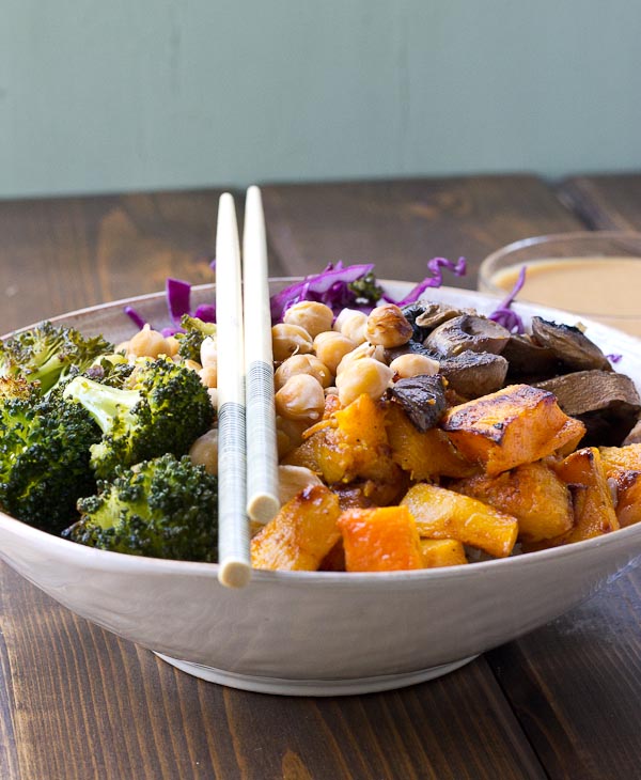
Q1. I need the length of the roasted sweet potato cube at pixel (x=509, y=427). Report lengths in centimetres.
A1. ~4.0 cm.

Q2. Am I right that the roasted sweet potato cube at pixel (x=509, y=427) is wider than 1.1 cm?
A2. Yes.

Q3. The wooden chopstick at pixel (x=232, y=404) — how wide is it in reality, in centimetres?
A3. ~0.6 cm.

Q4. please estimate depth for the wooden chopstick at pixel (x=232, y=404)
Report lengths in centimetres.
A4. ~46.9 cm.

